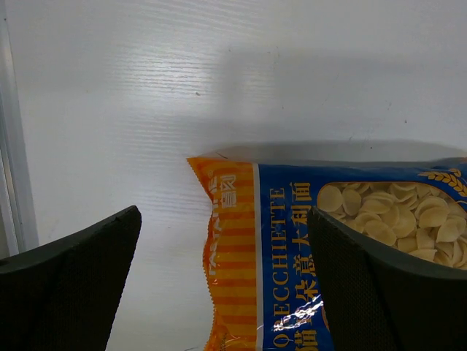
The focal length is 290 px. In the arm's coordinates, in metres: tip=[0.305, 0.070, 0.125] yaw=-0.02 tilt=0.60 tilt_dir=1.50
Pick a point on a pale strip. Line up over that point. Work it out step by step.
Pale strip: pixel (13, 153)
Spot straight below the gripper: (223, 167)
Error right in the picture ≈ -0.189 m
Error up in the picture ≈ 0.007 m
Picture right, in the arm's axes = (cos(yaw), sin(yaw)) = (cos(-0.02), sin(-0.02)) = (1.000, -0.020)
Picture up, in the arm's axes = (-sin(yaw), cos(yaw)) = (0.020, 1.000)
Move = error right × picture right + error up × picture up = -0.189 × (1.000, -0.020) + 0.007 × (0.020, 1.000) = (-0.189, 0.011) m
Goal = tip + move = (0.305, 0.070) + (-0.189, 0.011) = (0.116, 0.081) m
Length of the move = √((-0.189)² + 0.011²) = 0.189 m
Lined up before moving (within 0.02 m)? 0.189 ≥ 0.02, so no
